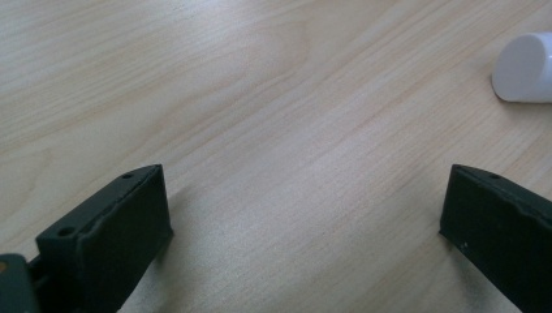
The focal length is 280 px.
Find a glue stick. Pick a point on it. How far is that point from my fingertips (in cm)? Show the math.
Where the fingertips would meet: at (300, 175), depth ≈ 11.4 cm
Glue stick: at (525, 69), depth ≈ 10.8 cm
Forward = object depth − fingertip depth = 10.8 − 11.4 = -0.6 cm
Right of the fingertips ≈ 8.6 cm
Down from the fingertips ≈ -4.1 cm
Total distance = √(forward² + right² + down²) = √((-0.6)² + 8.6² + (-4.1)²) = 9.5 cm
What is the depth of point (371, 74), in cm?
12.9
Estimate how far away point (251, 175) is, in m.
0.107
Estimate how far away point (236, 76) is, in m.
0.129
